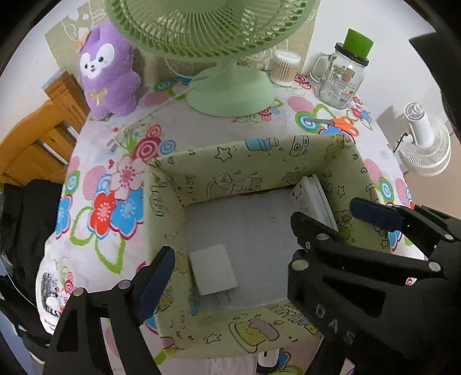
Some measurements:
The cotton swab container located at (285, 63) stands 7.3 cm high.
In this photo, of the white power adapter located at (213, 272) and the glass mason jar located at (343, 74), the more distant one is the glass mason jar.
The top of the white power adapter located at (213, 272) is 3.4 cm above the table.
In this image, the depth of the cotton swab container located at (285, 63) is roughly 25.9 cm.
